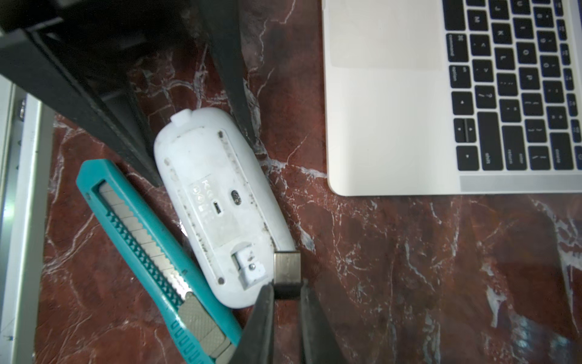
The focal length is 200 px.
Could you estimate how far the teal utility knife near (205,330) is from the camera in m? Format: JSON
=> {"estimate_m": 0.118}
Give me the side offset to the teal utility knife, measured from the fingertips. I need it in m. Format: JSON Positive means right.
=> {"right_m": -0.047}
Teleop check: in the wrist view, should I jog up or down to line up with the teal utility knife, and how far in m? Format: JSON Positive means down.
=> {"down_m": 0.037}
